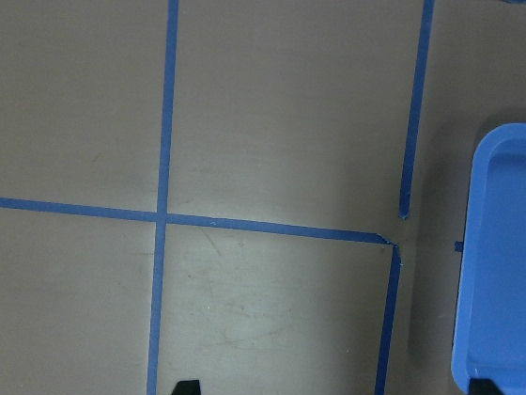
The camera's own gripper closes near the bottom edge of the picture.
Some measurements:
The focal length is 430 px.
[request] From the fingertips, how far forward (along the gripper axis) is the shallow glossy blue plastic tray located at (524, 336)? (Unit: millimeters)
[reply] 278mm
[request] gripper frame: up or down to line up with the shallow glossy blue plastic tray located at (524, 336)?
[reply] down
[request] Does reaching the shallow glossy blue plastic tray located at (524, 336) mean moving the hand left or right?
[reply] right
